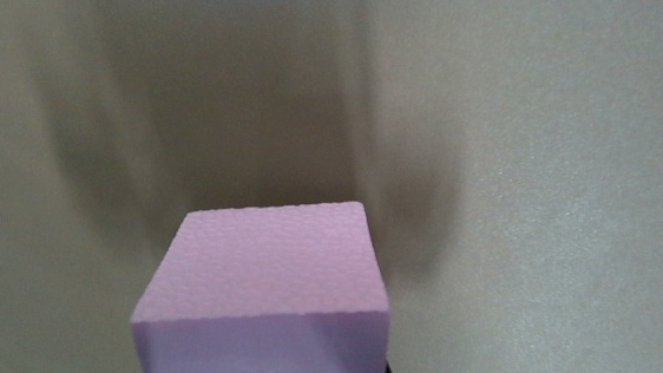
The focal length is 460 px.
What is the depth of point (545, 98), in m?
0.136
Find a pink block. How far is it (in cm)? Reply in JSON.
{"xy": [262, 313], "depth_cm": 10.2}
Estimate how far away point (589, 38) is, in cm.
12.9
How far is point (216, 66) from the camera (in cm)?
15.6
